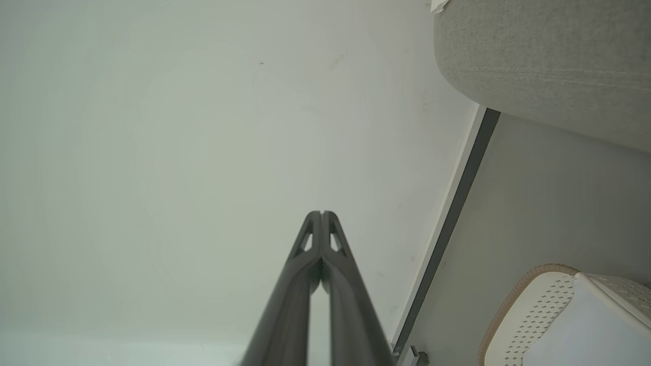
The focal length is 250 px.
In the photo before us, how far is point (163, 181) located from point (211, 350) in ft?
2.533

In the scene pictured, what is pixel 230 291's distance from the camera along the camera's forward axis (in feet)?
2.820

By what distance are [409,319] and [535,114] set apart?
95.2 centimetres

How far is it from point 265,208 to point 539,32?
0.651 meters

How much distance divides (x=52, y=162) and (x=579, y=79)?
97.2cm

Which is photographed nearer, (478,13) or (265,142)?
(478,13)

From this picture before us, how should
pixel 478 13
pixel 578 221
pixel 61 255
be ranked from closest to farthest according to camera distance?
1. pixel 478 13
2. pixel 578 221
3. pixel 61 255

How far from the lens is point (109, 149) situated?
59.6 cm

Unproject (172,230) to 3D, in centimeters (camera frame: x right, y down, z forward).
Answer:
(-44.9, 8.5, 72.3)

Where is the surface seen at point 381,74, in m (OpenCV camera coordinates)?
(0.130, -0.292, 0.569)

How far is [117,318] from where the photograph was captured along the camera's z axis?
0.882 metres

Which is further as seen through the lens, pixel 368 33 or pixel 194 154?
pixel 194 154

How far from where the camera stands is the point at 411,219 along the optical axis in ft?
2.525

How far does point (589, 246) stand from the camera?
411mm

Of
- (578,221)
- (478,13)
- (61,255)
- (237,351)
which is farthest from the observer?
(237,351)

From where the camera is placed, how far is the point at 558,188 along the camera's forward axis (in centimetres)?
47.4

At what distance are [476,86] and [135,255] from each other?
0.947 m

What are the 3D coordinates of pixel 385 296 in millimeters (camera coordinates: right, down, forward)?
(227, 355, 930)

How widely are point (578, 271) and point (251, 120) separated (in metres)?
0.648

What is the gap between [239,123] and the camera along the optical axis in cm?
59.8

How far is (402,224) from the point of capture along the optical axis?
777mm

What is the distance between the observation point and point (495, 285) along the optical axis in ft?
2.029

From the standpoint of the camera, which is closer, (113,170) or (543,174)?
(543,174)
